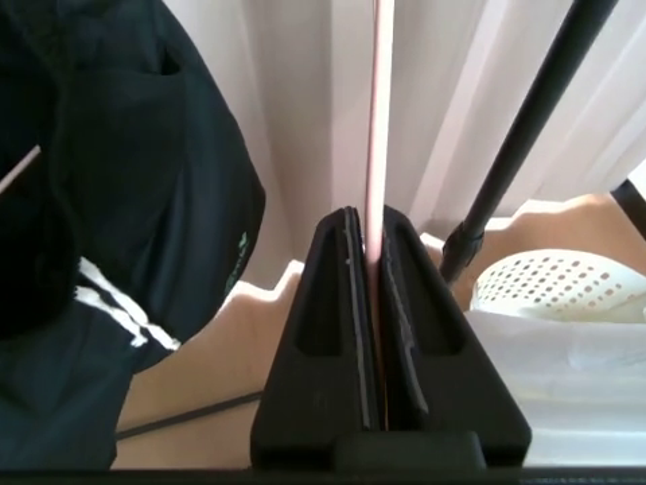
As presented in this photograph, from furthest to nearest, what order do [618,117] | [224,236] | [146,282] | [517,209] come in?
[517,209], [618,117], [224,236], [146,282]

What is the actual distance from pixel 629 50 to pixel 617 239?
69.7cm

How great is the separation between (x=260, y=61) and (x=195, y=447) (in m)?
0.935

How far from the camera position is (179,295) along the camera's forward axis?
465 millimetres

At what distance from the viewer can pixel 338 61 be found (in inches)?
27.92

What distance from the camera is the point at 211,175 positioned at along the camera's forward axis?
0.455 metres

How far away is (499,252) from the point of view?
4.350 feet

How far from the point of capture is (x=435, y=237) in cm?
135.4

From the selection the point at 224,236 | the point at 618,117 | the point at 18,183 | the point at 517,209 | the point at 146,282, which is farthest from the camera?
the point at 517,209

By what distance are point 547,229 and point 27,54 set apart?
1.420 m

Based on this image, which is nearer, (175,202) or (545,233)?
(175,202)

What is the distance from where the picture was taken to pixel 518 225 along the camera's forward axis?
1380mm

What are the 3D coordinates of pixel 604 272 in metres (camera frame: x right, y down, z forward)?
(0.677, 0.072, 1.033)

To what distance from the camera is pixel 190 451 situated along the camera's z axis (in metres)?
1.105

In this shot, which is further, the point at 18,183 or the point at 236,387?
the point at 236,387

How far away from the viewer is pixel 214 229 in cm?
49.7

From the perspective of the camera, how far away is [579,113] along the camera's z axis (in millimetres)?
998

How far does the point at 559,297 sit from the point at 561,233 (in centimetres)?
28.8

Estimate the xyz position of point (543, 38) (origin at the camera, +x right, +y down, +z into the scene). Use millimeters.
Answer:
(394, -365, 770)

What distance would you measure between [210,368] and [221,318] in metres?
0.144

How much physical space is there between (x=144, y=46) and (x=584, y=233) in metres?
1.416

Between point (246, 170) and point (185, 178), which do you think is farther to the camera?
point (246, 170)

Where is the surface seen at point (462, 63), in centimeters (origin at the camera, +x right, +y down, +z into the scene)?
(25.2, -32.3, 78.5)
